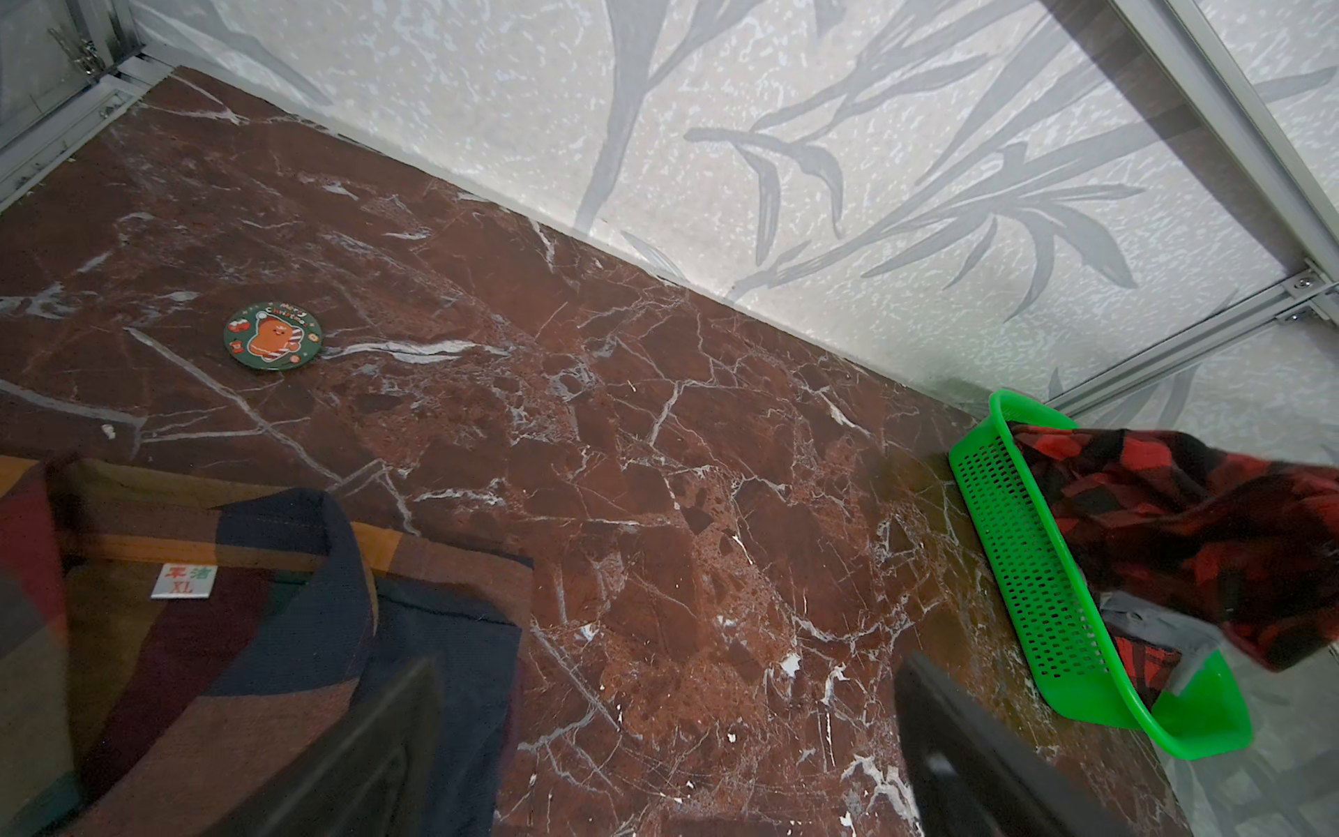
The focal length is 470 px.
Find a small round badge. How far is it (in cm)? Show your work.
Position in the image: (272, 335)
Endpoints: (273, 302), (273, 370)
Apparent size = 370 - 302 = 68 px
True size ~ 4.6 cm
Depth = focal length * true size / apparent size = 470 * 4.6 / 68 = 31.8 cm
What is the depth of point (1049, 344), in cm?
69.4
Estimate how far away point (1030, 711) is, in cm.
49.0
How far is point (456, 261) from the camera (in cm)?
40.6
